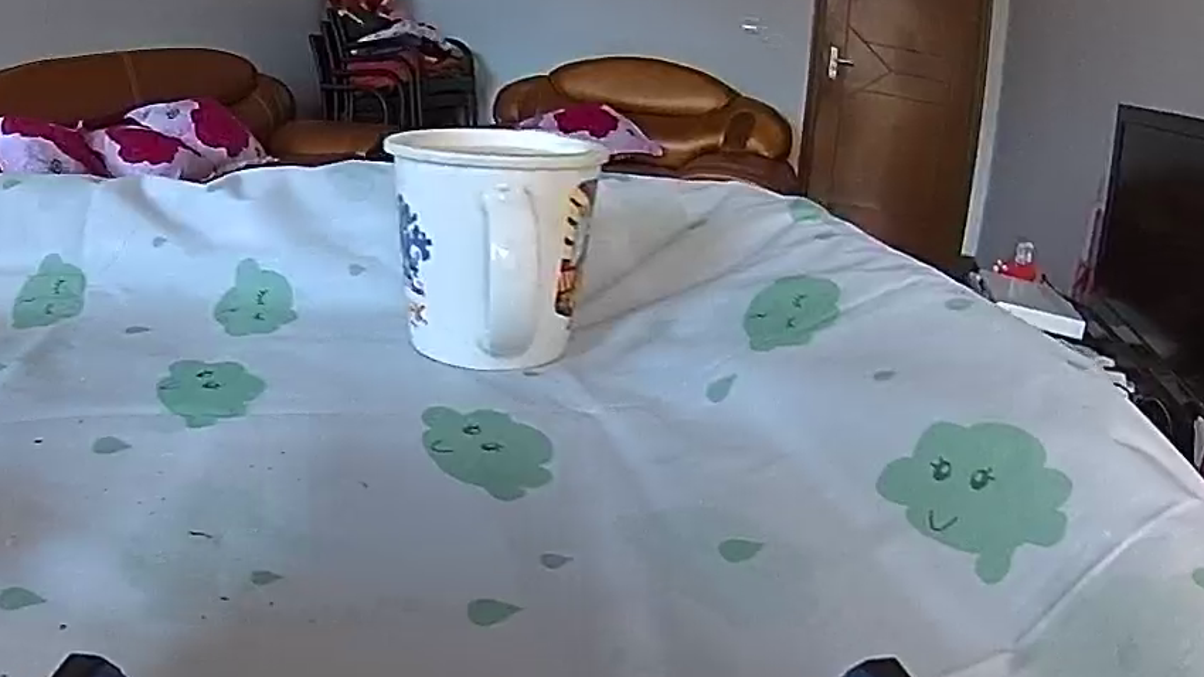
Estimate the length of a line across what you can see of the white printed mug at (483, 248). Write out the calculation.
Actual span ≈ 7.8 cm
Opposite edges: (401, 248), (584, 248)
Span in the image = 584 - 401 = 183 px
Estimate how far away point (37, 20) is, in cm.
273.5
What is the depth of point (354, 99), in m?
3.924
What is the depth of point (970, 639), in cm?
19.3
